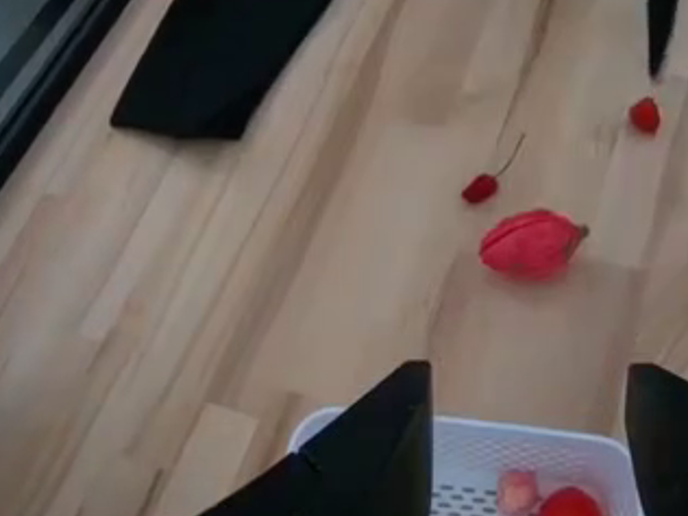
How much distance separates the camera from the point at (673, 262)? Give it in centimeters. 48.8 cm
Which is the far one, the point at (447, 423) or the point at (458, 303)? The point at (458, 303)
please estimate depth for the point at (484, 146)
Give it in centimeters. 56.9 cm
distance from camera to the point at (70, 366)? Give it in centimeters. 55.1 cm
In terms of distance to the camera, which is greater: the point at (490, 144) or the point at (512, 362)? The point at (490, 144)
